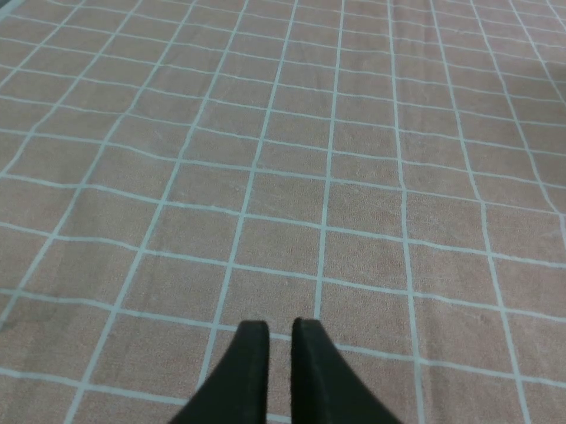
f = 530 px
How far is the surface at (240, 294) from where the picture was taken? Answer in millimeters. 269 millimeters.
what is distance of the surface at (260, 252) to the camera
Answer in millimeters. 290 millimeters.
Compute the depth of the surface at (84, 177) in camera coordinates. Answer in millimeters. 317 millimeters.
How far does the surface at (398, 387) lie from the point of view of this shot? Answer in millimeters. 242 millimeters.
